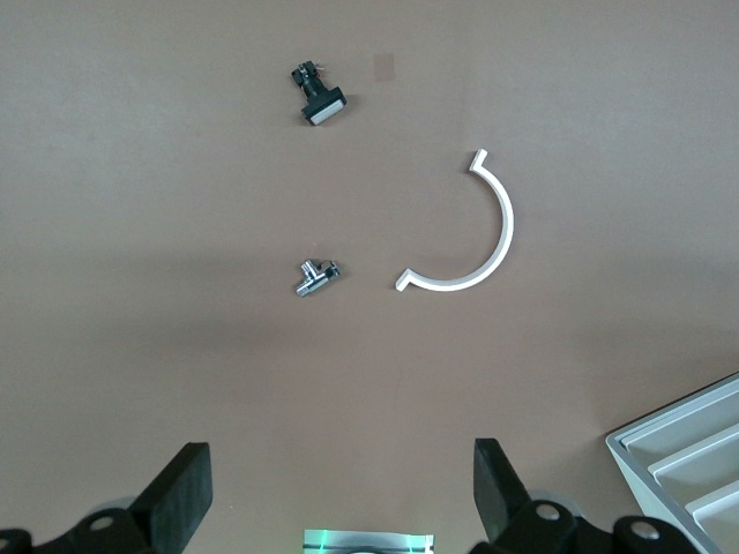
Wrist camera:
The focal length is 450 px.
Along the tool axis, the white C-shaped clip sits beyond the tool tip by 39.6 cm.
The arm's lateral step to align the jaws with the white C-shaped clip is 5.4 cm right.
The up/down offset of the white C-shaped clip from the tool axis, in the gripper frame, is 3.5 cm up.
